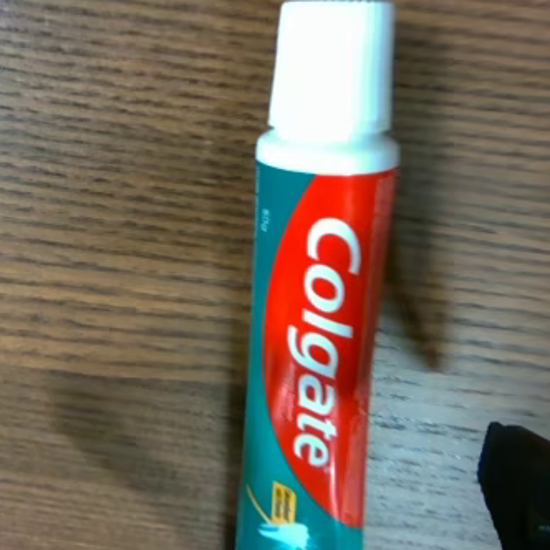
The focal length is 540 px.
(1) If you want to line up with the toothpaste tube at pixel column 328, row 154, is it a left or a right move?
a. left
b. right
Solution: b. right
